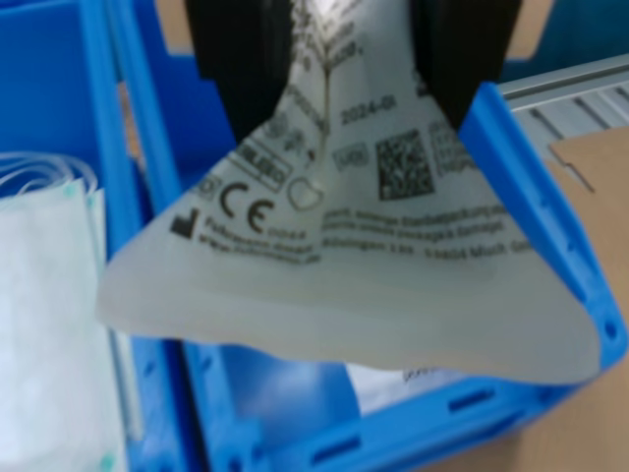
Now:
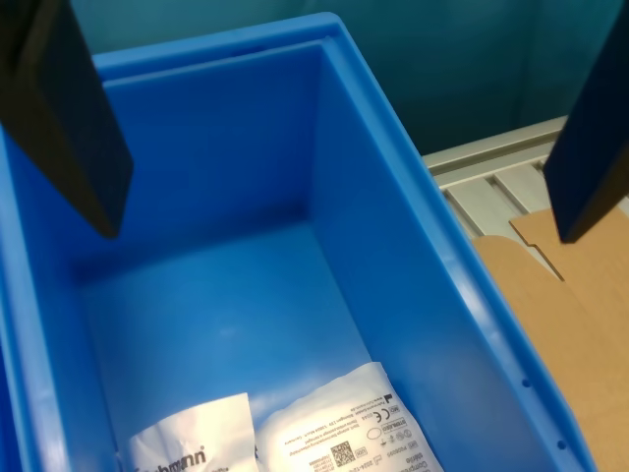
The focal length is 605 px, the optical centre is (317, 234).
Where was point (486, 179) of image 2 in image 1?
[528, 110]
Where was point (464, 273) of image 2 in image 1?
[497, 126]
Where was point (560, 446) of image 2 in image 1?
[570, 248]
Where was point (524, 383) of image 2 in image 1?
[543, 205]
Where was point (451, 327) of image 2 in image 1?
[486, 176]
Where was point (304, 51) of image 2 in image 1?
out of view
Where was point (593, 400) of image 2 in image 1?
[616, 285]
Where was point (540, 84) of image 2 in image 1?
[583, 36]
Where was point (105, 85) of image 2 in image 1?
out of view
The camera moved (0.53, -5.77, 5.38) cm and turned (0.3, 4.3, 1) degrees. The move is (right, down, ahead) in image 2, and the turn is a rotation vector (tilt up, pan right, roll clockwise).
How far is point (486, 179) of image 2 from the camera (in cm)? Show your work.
Same point in image 1: (528, 110)
Lens distortion: small
Without the rotation = (528, 110) rotated by (-0.3, -4.3, -1) degrees = (476, 113)
Shift in y = 113 - 179 = -66 px
Pixels from centre = 113 - 234 = -121 px
Depth = (focal length * move down - pixels from centre * move ahead) / shift = (605 * (-5.77) - (-121) * 5.38) / (-66) = (-3490.85 - (-650.98)) / (-66) = -2839.87 / (-66) = 43.0 cm
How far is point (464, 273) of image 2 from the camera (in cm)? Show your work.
Same point in image 1: (497, 126)
Lens distortion: small
Without the rotation = (497, 126) rotated by (-0.3, -4.3, -1) degrees = (447, 129)
Shift in y = 129 - 273 = -144 px
Pixels from centre = 129 - 234 = -105 px
Depth = (focal length * move down - pixels from centre * move ahead) / shift = (605 * (-5.77) - (-105) * 5.38) / (-144) = (-3490.85 - (-564.9)) / (-144) = -2925.95 / (-144) = 20.3 cm
